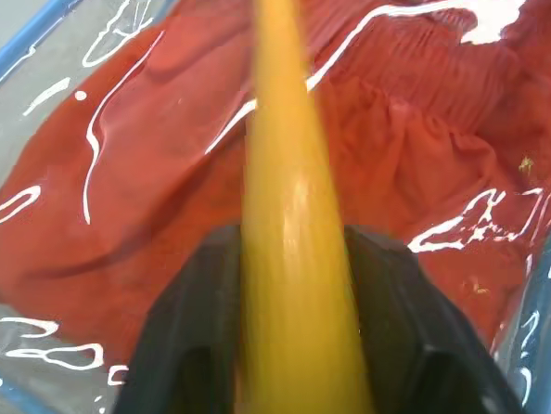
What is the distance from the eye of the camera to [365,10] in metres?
0.14

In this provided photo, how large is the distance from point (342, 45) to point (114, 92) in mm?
82

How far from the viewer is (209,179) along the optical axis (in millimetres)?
115

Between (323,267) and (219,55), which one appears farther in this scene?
(219,55)

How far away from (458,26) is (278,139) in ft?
0.30

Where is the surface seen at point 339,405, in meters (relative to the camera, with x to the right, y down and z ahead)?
(0.012, 0.036, 0.066)

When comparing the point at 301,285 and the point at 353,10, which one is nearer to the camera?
the point at 301,285

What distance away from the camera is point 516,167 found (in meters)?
0.11

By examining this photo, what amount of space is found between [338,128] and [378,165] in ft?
0.06

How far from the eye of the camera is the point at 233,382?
62mm

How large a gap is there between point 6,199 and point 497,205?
6.03 inches

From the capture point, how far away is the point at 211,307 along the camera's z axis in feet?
0.20

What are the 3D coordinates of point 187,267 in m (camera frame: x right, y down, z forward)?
(-0.017, 0.012, 0.070)

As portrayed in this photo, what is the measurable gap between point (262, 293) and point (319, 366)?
0.02 metres

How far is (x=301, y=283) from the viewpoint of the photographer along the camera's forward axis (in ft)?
0.25

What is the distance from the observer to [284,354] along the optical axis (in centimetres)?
6.9

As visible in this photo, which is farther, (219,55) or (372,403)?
(219,55)

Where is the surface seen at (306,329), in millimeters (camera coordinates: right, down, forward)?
(6, 24, 71)

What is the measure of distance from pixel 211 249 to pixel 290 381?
0.097 ft

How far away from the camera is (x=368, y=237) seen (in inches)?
3.23

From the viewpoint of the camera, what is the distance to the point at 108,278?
0.347ft
